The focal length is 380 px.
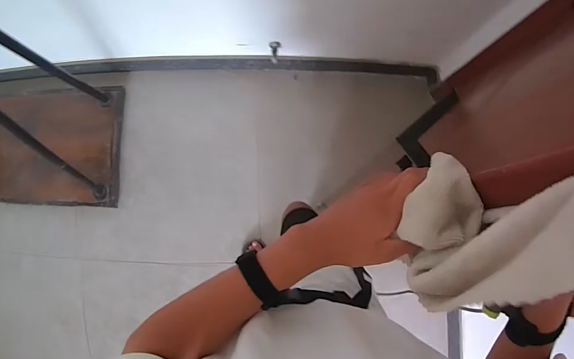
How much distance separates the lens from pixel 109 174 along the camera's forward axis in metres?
1.37

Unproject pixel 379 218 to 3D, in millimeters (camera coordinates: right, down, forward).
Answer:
(93, 41, 372)

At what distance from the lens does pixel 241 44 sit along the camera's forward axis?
52.48 inches

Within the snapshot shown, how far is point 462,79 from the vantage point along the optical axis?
1.31 m

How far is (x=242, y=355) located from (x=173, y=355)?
0.09 meters

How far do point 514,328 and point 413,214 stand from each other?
16.2 cm

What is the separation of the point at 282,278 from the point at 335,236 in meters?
0.07

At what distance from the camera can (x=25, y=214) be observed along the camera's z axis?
1388mm

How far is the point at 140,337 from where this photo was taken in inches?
14.64

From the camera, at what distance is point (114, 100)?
1.39m

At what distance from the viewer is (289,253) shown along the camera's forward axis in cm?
38.3

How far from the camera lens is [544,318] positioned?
10.61 inches

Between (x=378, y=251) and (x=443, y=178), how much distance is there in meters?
0.10

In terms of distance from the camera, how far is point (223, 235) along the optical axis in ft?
4.54

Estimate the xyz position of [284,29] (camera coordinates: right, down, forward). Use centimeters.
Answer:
(-2.3, -54.7, 130.1)

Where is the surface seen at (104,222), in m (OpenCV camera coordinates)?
(-0.739, 0.177, 1.371)
